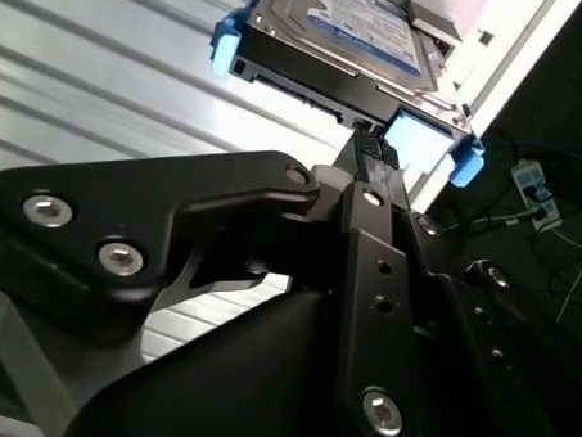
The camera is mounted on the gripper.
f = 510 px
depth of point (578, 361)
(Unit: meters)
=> It's 0.099 meters away.
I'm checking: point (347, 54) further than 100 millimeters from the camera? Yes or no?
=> Yes
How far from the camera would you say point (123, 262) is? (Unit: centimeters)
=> I'd say 7.5 centimeters.
